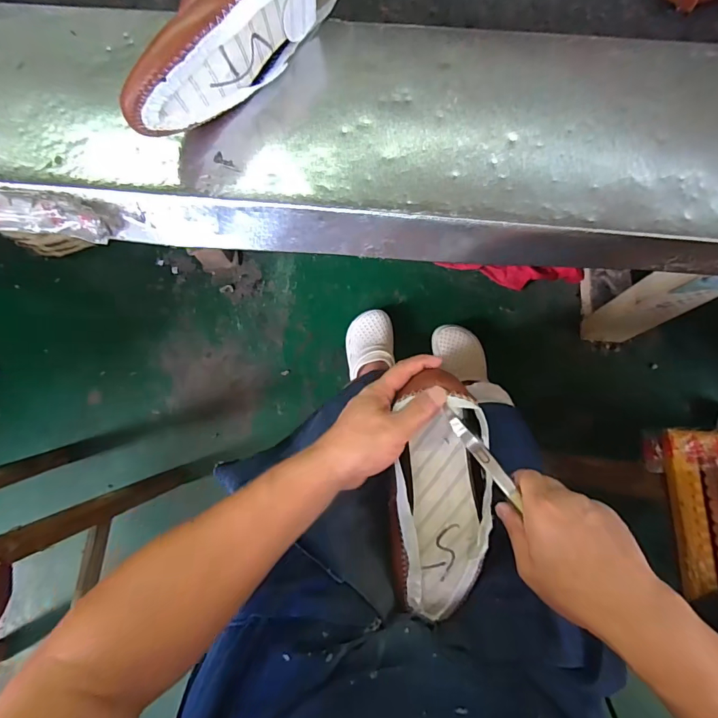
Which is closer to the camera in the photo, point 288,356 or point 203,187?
point 203,187

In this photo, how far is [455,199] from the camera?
14.80 inches

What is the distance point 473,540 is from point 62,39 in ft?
2.175

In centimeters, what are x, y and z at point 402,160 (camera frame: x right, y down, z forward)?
(4.1, -18.8, 39.0)

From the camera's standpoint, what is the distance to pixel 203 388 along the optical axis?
107.8cm

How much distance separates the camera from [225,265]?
43.21 inches

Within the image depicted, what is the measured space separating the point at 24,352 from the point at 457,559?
1.170m

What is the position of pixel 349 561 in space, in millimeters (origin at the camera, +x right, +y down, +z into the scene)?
(-8, 190, 428)

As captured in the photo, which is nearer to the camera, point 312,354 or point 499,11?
point 499,11

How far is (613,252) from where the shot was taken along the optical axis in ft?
1.224

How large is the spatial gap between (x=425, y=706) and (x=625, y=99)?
1.776 feet

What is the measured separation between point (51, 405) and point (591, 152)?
1221mm

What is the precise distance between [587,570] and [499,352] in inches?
32.67

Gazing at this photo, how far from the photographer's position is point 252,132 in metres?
0.429

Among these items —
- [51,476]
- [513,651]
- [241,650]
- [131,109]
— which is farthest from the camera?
[51,476]

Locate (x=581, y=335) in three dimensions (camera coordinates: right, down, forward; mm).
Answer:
(532, -61, 1017)

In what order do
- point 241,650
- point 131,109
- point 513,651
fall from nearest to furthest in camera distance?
point 131,109 → point 241,650 → point 513,651

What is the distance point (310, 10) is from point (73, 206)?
0.297 metres

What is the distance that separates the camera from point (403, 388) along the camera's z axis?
1.345ft

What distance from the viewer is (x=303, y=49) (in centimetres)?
42.4

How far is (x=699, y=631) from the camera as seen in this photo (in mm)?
291

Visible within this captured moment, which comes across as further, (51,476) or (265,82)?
(51,476)

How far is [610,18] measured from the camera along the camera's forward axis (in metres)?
0.463
